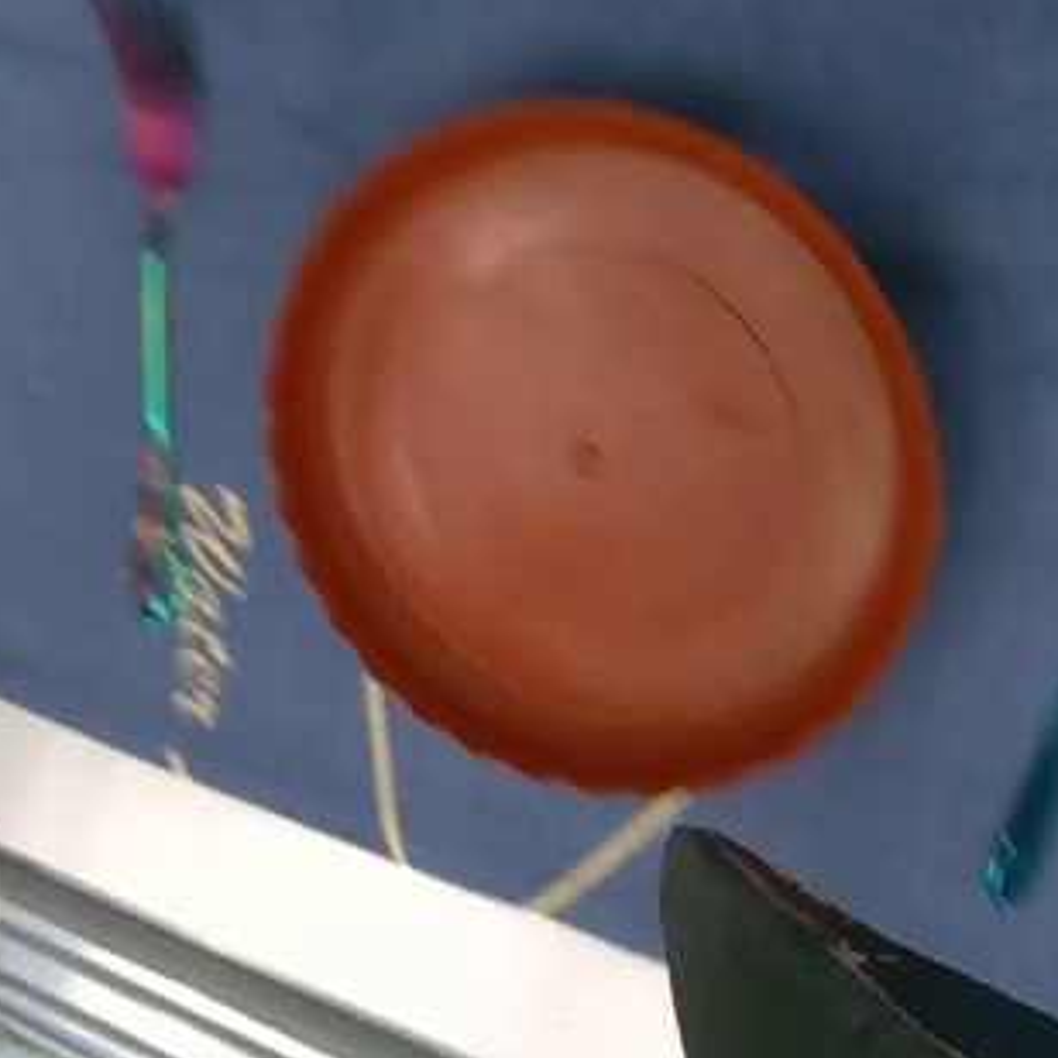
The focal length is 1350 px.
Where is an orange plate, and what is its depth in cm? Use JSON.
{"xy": [606, 441], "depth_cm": 33.5}
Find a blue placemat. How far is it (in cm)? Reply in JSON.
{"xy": [956, 22], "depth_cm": 26.2}
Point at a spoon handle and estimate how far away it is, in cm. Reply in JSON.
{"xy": [1032, 819], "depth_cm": 32.2}
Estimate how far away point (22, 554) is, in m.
0.46
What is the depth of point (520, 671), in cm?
37.7
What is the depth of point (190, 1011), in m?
0.53
